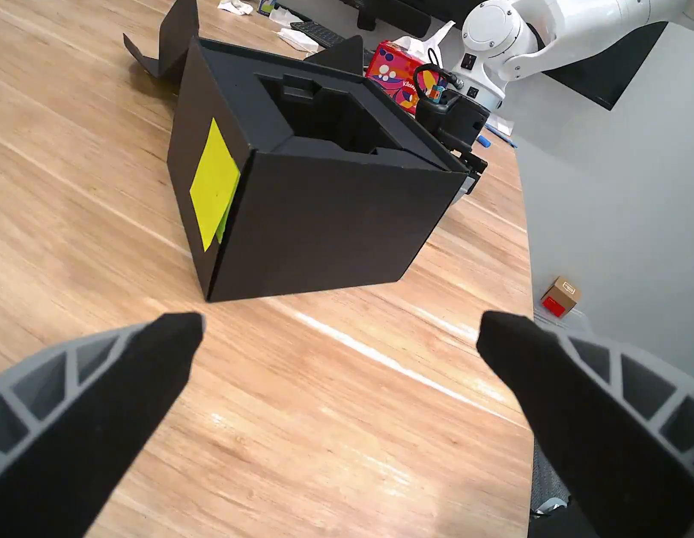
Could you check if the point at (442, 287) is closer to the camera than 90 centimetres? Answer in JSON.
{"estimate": true}
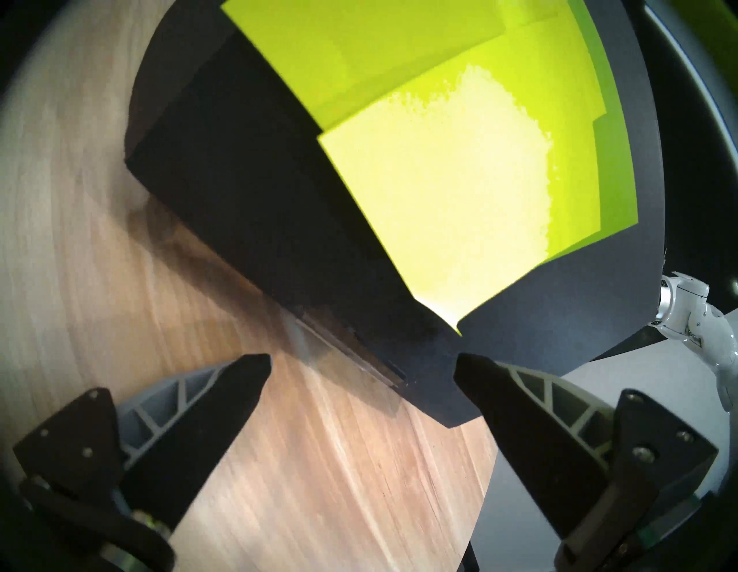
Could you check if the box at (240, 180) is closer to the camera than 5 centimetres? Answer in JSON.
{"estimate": false}
